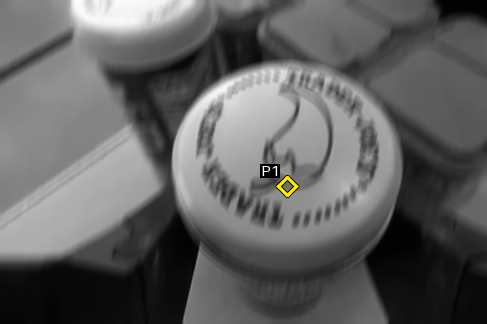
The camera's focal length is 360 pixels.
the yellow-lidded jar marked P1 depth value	7cm
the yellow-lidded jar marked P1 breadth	5cm
